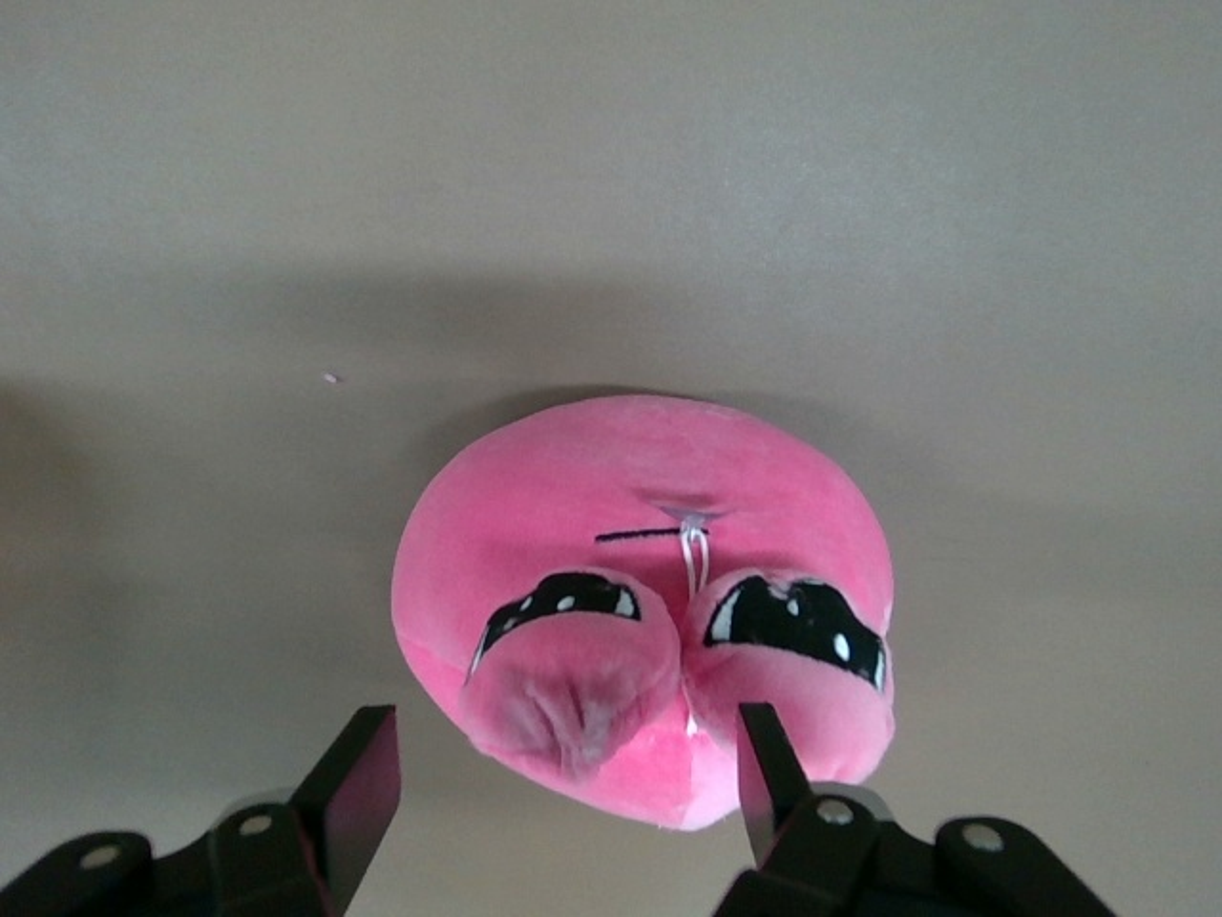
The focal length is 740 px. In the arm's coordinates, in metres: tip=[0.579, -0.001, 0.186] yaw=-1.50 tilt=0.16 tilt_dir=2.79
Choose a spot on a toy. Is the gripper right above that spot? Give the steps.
Toy: at (625, 568)
Going straight down, the gripper lands at: (568, 722)
Gap right in the image ~ 0.010 m
Gap up in the image ~ 0.014 m
Image right, in the arm's axes = (cos(yaw), sin(yaw)) = (cos(-1.50), sin(-1.50)) = (0.071, -0.997)
Image up, in the arm's axes = (-sin(yaw), cos(yaw)) = (0.997, 0.071)
Move = gap right * image right + gap up * image up = 0.010 * (0.071, -0.997) + 0.014 * (0.997, 0.071) = (0.015, -0.009) m
Target = tip + move = (0.579, -0.001) + (0.015, -0.009) = (0.594, -0.010) m
Distance to move = sqrt(0.015**2 + (-0.009)**2) = 0.017 m
Lined up (within 0.02 m)? 0.017 < 0.02, so yes
